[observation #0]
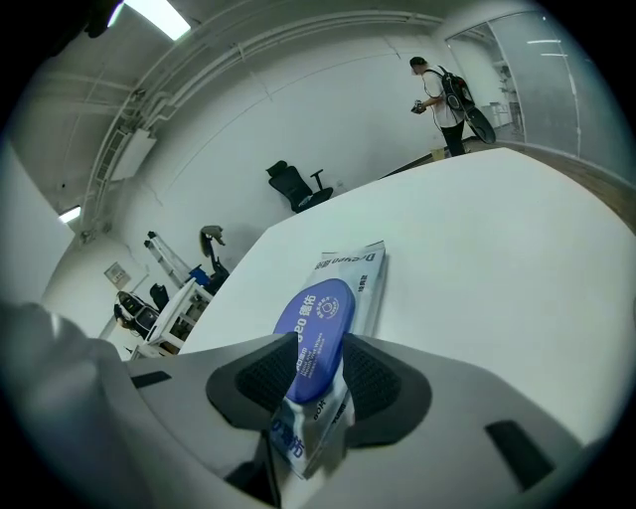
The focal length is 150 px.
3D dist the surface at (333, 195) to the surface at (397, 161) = 53.3 inches.
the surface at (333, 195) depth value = 94.0 inches.
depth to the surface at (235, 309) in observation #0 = 12.1 inches.
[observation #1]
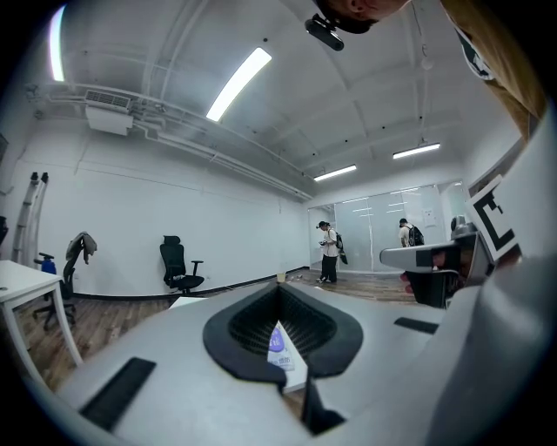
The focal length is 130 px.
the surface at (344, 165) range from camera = 157.4 inches.
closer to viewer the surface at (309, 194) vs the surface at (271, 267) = The surface at (271, 267).
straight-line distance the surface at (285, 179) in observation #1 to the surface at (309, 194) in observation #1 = 49.0 inches.
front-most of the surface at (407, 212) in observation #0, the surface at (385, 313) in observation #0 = The surface at (385, 313) in observation #0.
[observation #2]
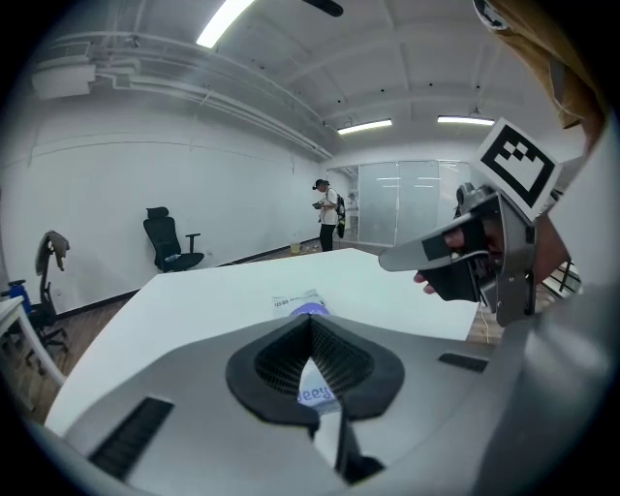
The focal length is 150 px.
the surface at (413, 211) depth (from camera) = 129.7 inches.
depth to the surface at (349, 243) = 170.1 inches.
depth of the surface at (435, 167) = 106.9 inches.
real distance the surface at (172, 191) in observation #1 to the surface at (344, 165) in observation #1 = 191.0 inches.
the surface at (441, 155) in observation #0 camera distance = 71.0 inches.
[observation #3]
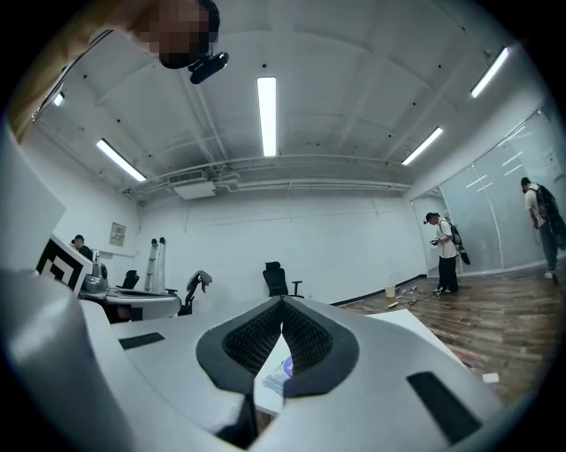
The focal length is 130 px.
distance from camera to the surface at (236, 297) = 97.2 inches.
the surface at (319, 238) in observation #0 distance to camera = 13.5 inches.
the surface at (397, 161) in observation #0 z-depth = 87.0 inches.
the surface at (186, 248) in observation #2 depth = 72.1 inches.
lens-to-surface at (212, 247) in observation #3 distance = 106.1 inches.
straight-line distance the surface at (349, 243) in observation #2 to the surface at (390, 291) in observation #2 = 161.9 inches.
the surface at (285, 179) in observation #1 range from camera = 164.3 inches.
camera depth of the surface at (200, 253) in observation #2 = 69.9 inches.
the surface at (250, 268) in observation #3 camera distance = 104.3 inches.
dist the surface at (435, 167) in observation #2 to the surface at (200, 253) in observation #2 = 206.3 inches.
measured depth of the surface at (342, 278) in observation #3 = 107.8 inches.
